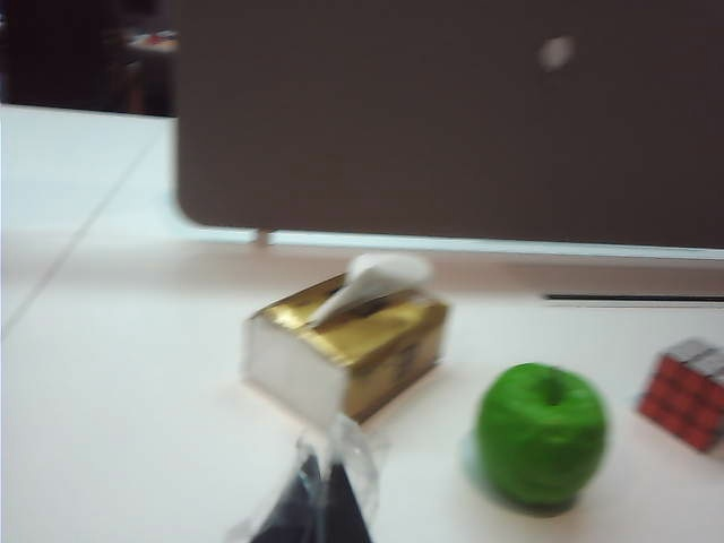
fingertip advance needed to reach the gold tissue box at x=347, y=364	7.7 in
the apple at x=541, y=417 left/right from fingers	right: 4.1 in
